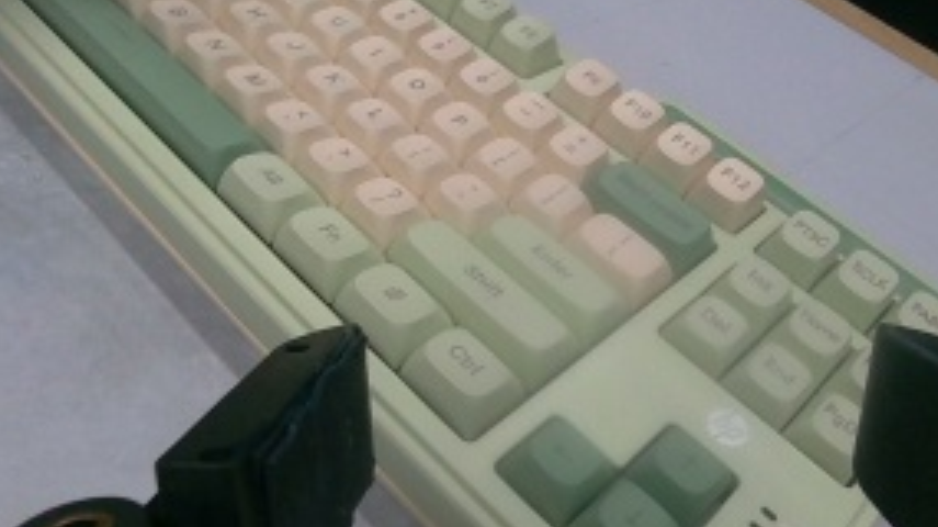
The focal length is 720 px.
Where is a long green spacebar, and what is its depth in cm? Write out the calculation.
Pixel: (156, 83)
Edges: (99, 76), (143, 32)
Span in the image = sqrt((143 - 99)**2 + (76 - 32)**2) = 62 px
Real span ~ 1.7 cm
Depth = focal length * real span / span in the image = 720 * 1.7 / 62 = 19.7 cm
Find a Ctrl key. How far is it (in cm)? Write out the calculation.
Pixel: (455, 373)
Edges: (426, 344), (498, 416)
Span in the image = sqrt((498 - 426)**2 + (416 - 344)**2) = 102 px
Real span ~ 2.2 cm
Depth = focal length * real span / span in the image = 720 * 2.2 / 102 = 15.5 cm
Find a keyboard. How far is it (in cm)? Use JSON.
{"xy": [406, 176], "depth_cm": 18.9}
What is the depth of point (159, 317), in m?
0.175
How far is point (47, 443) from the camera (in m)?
0.150
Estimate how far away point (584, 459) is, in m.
0.147
